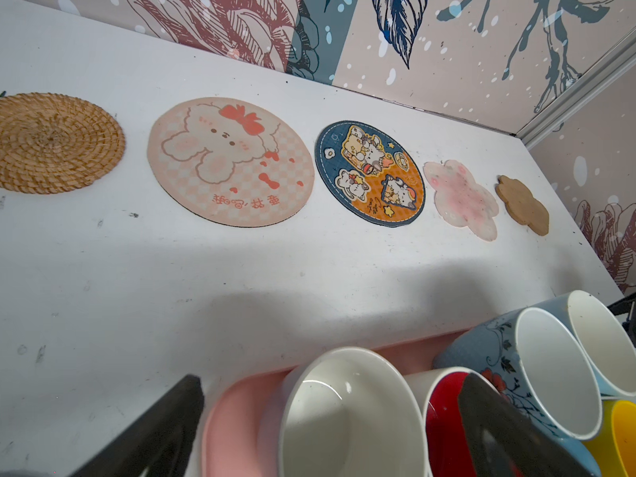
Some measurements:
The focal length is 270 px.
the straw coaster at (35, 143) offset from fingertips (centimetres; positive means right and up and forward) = [-25.0, 4.9, 17.3]
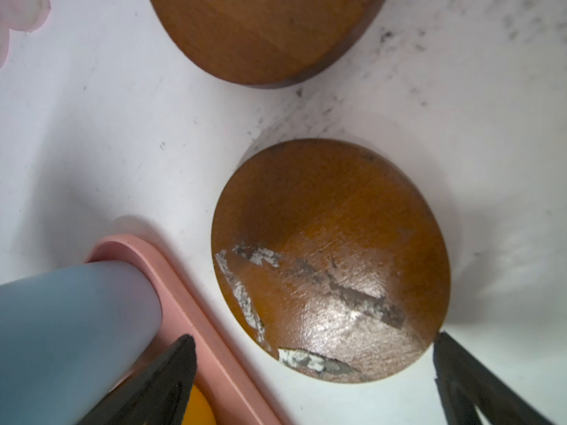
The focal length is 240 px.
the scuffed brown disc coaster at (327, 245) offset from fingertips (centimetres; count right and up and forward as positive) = [0.5, 3.4, 1.7]
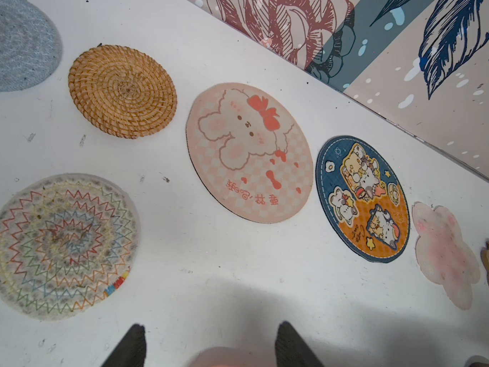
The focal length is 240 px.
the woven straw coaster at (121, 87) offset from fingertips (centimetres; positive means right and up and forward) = [-9.2, 6.8, 21.2]
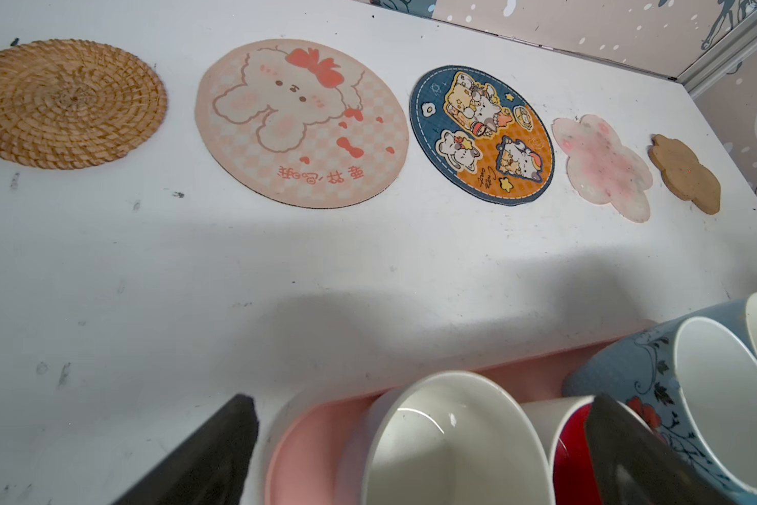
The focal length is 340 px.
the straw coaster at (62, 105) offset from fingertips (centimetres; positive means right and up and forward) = [-24.2, 4.3, 17.6]
